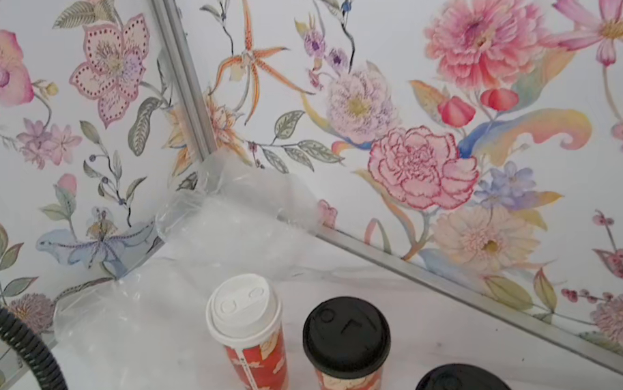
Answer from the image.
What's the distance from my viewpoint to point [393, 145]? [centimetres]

68.4 cm

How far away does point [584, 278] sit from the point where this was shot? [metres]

0.619 m

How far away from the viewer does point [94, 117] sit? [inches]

28.9 in

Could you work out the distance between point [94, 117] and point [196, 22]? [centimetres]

22.8 cm

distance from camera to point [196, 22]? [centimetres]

77.7 cm

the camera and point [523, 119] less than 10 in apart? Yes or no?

no

